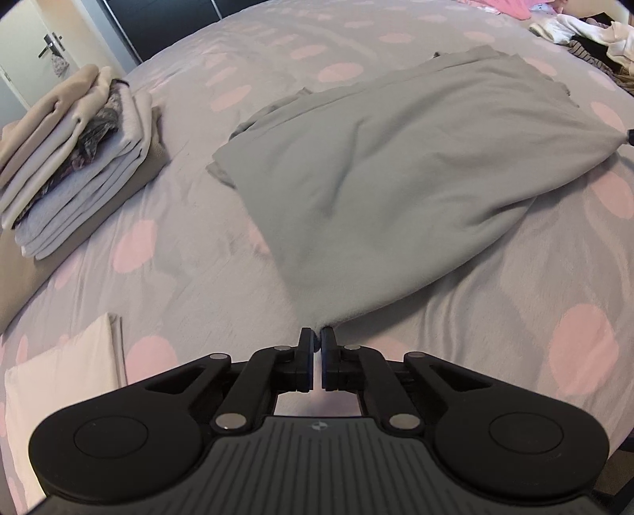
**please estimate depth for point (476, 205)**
20.1 cm.

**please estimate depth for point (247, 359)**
20.0 cm.

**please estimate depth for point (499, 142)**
22.3 cm.

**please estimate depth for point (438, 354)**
17.0 cm.

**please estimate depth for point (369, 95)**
28.6 cm.

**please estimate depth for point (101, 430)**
4.7 cm.

